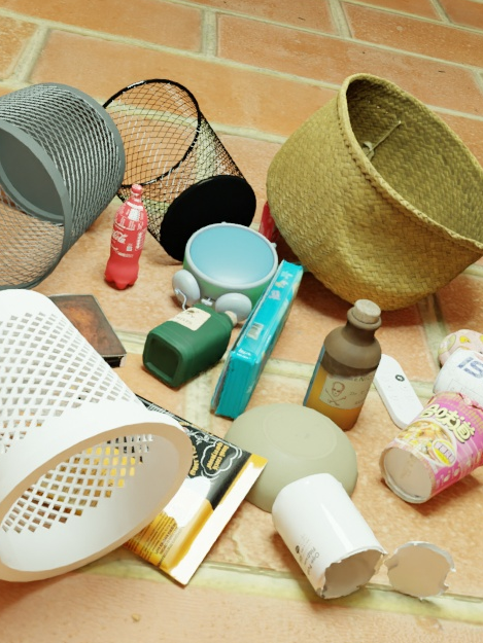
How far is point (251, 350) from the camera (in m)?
1.10
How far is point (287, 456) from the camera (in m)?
0.98
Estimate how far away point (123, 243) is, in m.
1.16
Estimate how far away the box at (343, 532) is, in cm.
90.5
